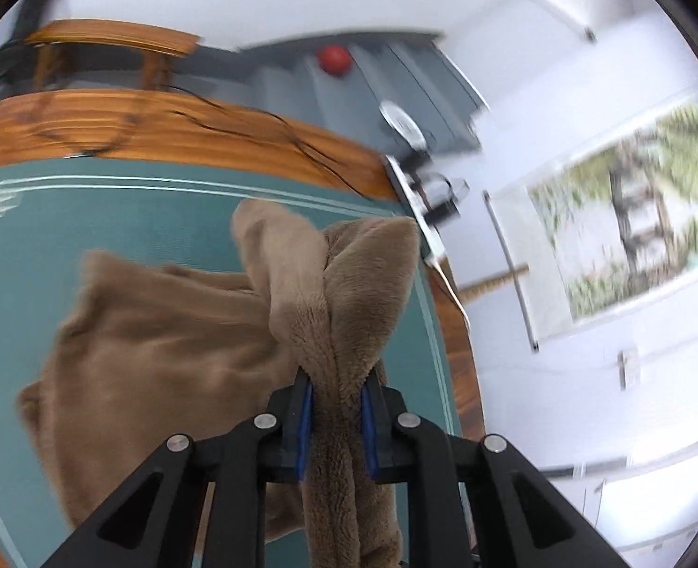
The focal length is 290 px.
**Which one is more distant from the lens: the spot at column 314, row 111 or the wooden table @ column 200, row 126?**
The spot at column 314, row 111.

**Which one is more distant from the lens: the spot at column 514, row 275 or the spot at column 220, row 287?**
The spot at column 514, row 275.

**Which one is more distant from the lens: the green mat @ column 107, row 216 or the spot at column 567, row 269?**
The spot at column 567, row 269.

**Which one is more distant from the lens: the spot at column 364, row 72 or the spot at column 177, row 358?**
The spot at column 364, row 72.

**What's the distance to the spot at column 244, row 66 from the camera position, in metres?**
~1.313 meters.

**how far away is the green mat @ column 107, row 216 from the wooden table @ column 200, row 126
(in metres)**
~0.213 meters.

